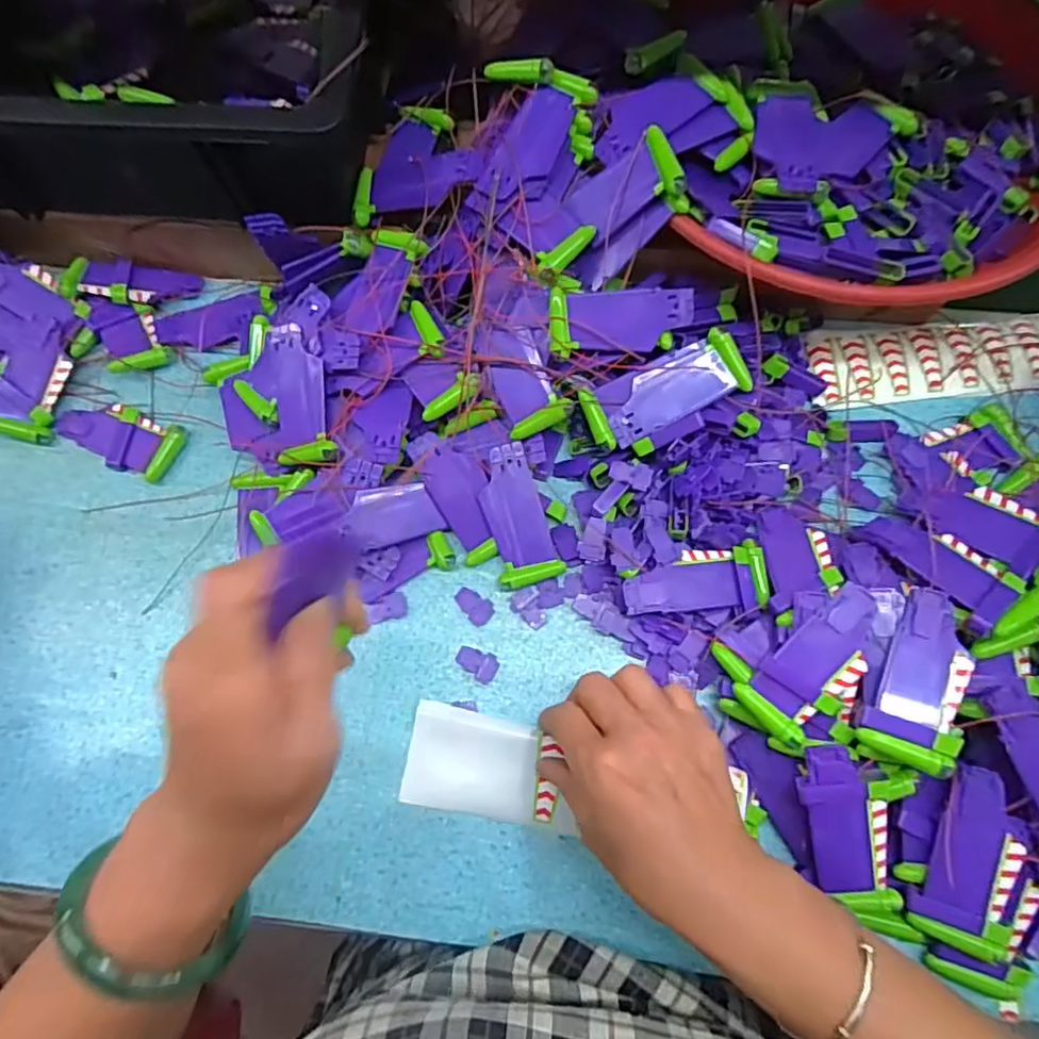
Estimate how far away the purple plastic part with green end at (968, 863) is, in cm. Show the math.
Edge pixels: (978, 767), (978, 960)
Actual size ~ 10.1 cm
Apparent size = 960 - 767 = 193 px
Focal length ~ 620 px
Distance from the camera = focal length * actual size / apparent size = 620 * 10.1 / 193 = 32.4 cm
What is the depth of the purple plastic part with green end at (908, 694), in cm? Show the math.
Edge pixels: (940, 593), (884, 761)
Actual size ~ 9.4 cm
Apparent size = sqrt((940 - 884)**2 + (761 - 593)**2) = 177 px
Distance from the camera = focal length * actual size / apparent size = 620 * 9.4 / 177 = 32.9 cm
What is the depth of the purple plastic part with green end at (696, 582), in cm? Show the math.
Edge pixels: (623, 596), (767, 571)
Actual size ~ 9.1 cm
Apparent size = sqrt((767 - 623)**2 + (596 - 571)**2) = 146 px
Distance from the camera = focal length * actual size / apparent size = 620 * 9.1 / 146 = 38.6 cm
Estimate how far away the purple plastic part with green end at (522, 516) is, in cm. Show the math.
Edge pixels: (491, 450), (537, 583)
Actual size ~ 9.1 cm
Apparent size = sqrt((537 - 491)**2 + (583 - 450)**2) = 141 px
Distance from the camera = focal length * actual size / apparent size = 620 * 9.1 / 141 = 40.0 cm
